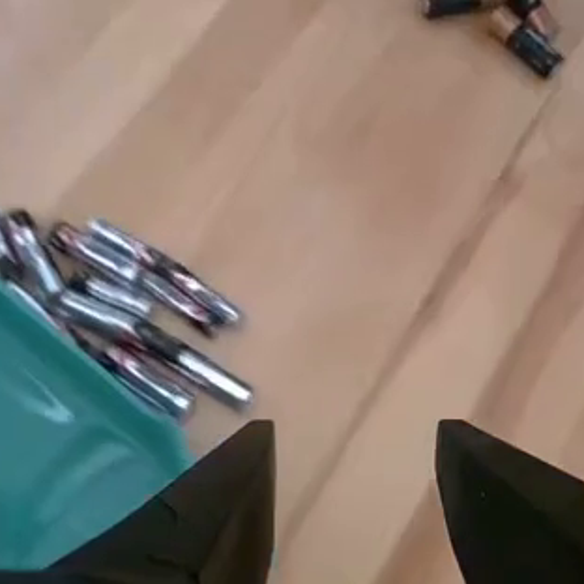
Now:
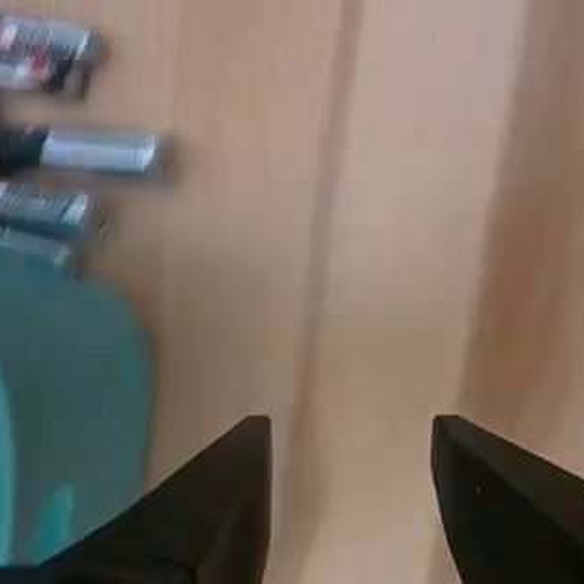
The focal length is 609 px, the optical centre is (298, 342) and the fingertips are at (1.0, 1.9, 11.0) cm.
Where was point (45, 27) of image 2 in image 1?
[215, 296]
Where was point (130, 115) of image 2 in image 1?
[236, 364]
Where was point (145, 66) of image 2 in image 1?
[258, 342]
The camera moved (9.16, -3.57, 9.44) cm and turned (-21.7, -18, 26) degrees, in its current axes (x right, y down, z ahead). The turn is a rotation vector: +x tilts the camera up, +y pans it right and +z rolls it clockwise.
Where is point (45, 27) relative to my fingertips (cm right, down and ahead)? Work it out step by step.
Same point in image 1: (215, 296)
Lens distortion: small
With the camera's turn undone = (215, 296) rotated by (21.7, 18, -26) degrees = (335, 53)
Shift in x = 335 - 45 = 290 px
Pixels from centre = 335 - 298 = 37 px
Depth = (focal length * move right - pixels from centre * move ahead) / shift = (609 * 9.16 - 37 * 9.44) / 290 = (5578.44 - 349.28) / 290 = 5229.16 / 290 = 18.0 cm
Right of the camera ~ -7.6 cm
Down from the camera ~ -9.5 cm
Offset = (right, down, depth) - fingertips = (-7.6, -9.5, 18.0) - (1.0, 1.9, 11.0) = (-8.6, -11.4, 7.0) cm
Between the fingers? no
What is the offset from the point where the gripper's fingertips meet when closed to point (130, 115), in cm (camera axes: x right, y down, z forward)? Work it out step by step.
Same point in image 1: (236, 364)
Lens distortion: small
With the camera's turn undone = (236, 364) rotated by (21.7, 18, -26) degrees = (389, 111)
Shift in x = 389 - 130 = 259 px
Pixels from centre = 389 - 298 = 91 px
Depth = (focal length * move right - pixels from centre * move ahead) / shift = (609 * 9.16 - 91 * 9.44) / 259 = (5578.44 - 859.04) / 259 = 4719.4 / 259 = 18.2 cm
Right of the camera = (x - centre x) * depth / focal length = (130 - 298) * 18.2 / 609 = -5.0 cm
Down from the camera = (y - centre y) * depth / focal length = (115 - 342) * 18.2 / 609 = -6.8 cm
Offset = (right, down, depth) - fingertips = (-5.0, -6.8, 18.2) - (1.0, 1.9, 11.0) = (-6.0, -8.7, 7.2) cm
Between the fingers? no
